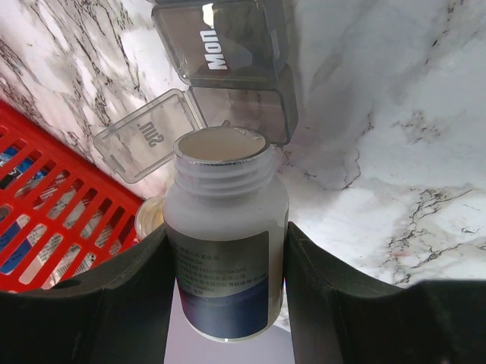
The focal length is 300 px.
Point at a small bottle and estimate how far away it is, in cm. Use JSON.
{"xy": [225, 210], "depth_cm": 10.0}
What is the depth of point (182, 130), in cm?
12.4
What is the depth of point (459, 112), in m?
0.100
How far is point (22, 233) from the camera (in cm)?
22.9
